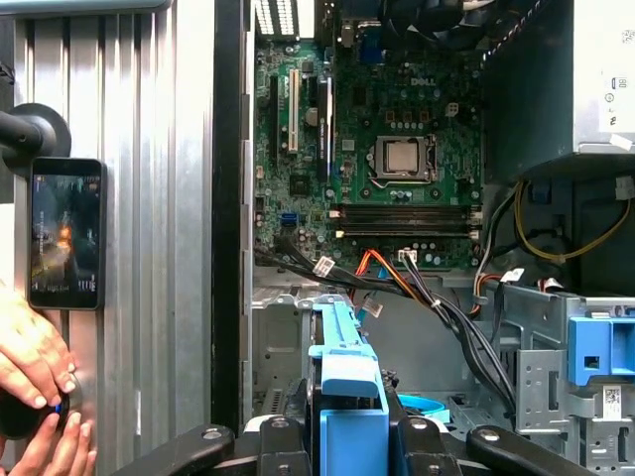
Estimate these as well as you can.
Starting at the camera, which would the arm touch after the longer straight move, the carrier or the phone?

The phone.

Which way should the phone slide to get farther from the centre of the photo, left or right?

Left.

Knock the phone into the carrier: which way does the carrier go on camera, right or left?

Right.

Which wording, farther from or closer to, turns 'the carrier is ___ the lens than the phone' into an incorrect statement?

Farther from.

